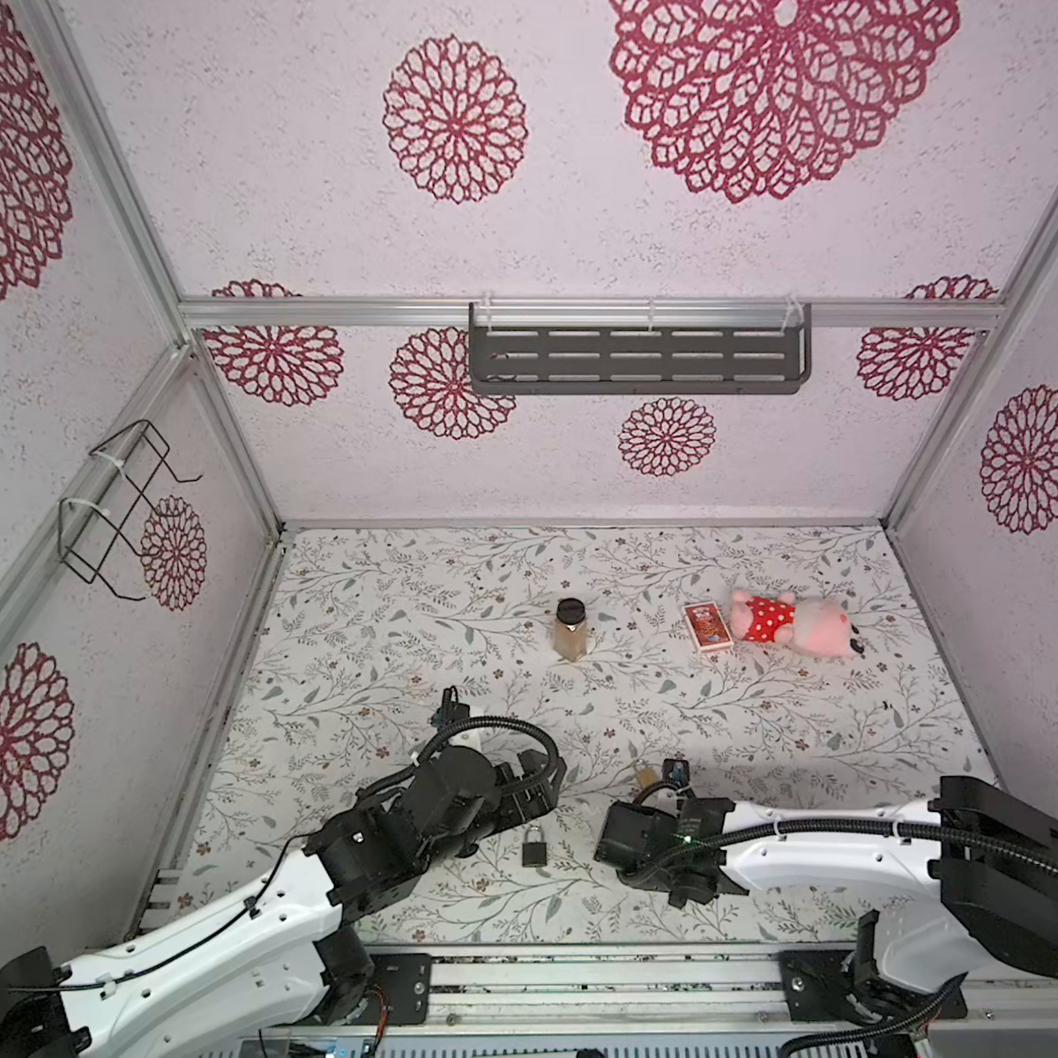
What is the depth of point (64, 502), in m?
0.731
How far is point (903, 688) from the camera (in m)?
1.015
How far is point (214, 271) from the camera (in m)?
0.910
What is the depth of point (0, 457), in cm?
66.1
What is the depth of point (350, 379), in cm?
104.9
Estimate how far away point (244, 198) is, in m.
0.843
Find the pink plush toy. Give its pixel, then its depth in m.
(822, 628), 1.008 m
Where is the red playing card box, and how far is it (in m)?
(705, 622), 1.071 m
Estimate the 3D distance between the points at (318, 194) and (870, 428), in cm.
92.4
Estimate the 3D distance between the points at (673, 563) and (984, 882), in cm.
79.3
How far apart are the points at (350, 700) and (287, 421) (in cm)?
48.4
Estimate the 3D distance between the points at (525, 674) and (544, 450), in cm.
40.1
